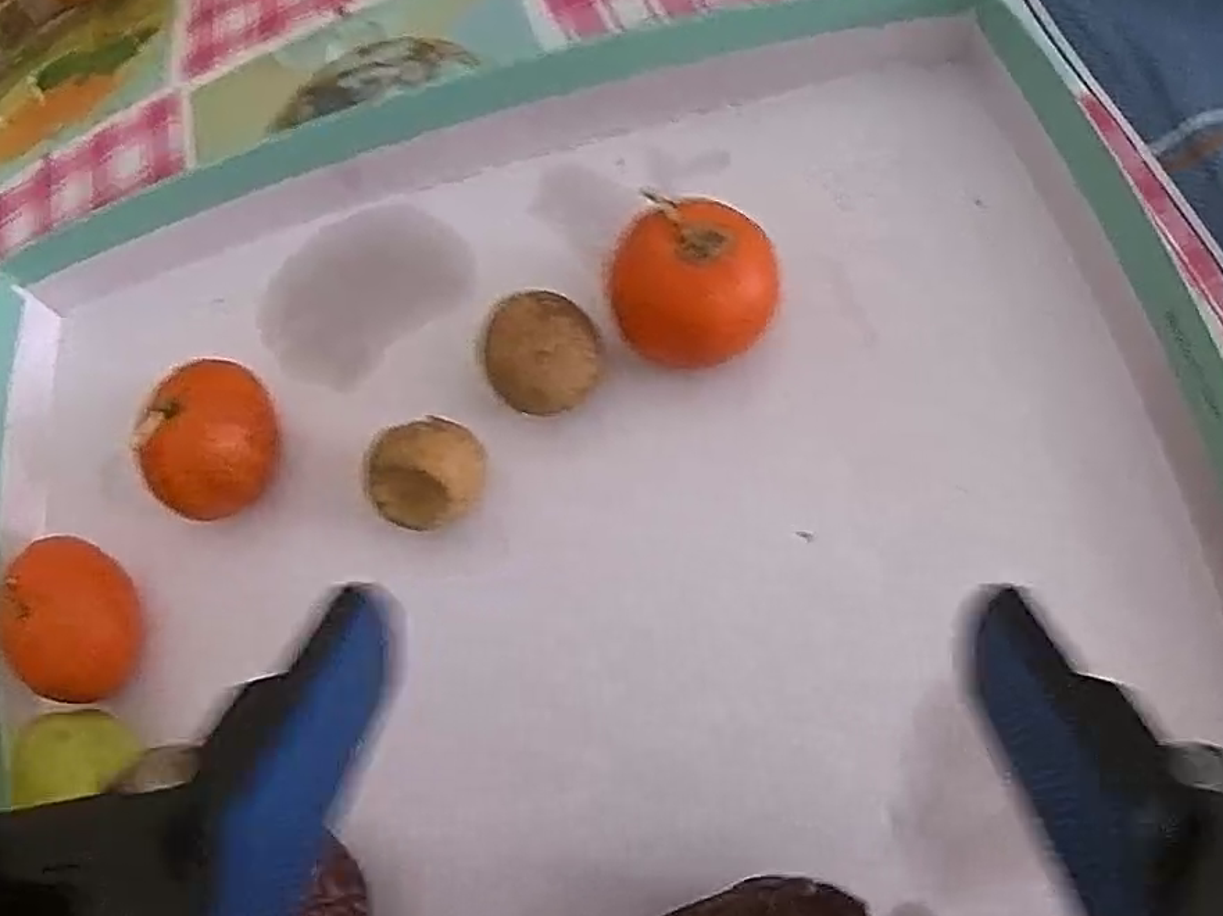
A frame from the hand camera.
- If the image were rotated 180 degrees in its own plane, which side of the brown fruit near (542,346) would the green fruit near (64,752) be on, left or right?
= right
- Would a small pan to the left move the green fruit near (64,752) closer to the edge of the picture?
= no
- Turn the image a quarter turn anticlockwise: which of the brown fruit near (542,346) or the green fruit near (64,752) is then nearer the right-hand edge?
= the green fruit
